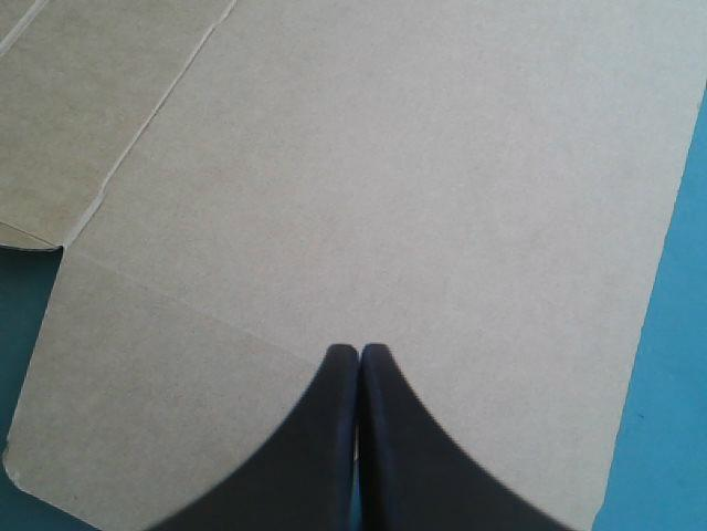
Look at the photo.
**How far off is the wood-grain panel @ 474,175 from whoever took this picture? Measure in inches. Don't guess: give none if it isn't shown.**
none

**Tell me the distance from the camera to point 176,431. Measure in inches.**
Maybe 9.8 inches.

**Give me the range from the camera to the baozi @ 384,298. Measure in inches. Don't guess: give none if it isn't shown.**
none

